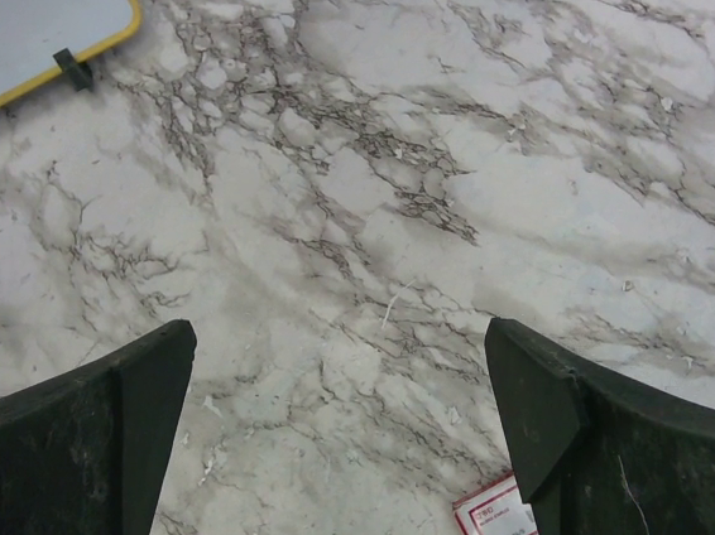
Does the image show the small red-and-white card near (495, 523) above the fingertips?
No.
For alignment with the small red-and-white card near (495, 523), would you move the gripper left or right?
Right.
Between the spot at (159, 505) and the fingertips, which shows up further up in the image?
The fingertips.
